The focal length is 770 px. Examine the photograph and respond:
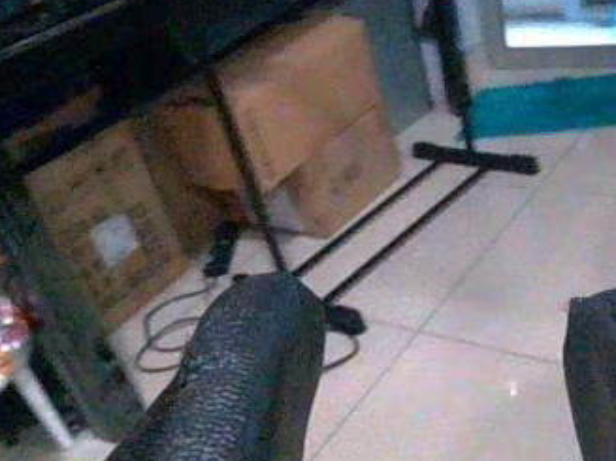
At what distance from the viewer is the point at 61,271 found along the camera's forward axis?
1.248 meters

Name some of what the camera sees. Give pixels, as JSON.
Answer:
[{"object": "teal mat", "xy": [564, 100]}, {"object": "tiled floor", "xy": [526, 433]}]

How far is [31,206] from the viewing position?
1.192 metres

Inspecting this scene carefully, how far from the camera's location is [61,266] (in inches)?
49.01

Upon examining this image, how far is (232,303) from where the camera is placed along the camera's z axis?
9.2cm

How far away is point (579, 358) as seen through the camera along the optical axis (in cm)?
9.3

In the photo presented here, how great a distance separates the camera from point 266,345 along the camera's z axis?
0.077 metres

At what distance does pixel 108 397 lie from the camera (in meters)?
1.332

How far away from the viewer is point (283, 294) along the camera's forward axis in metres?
0.090
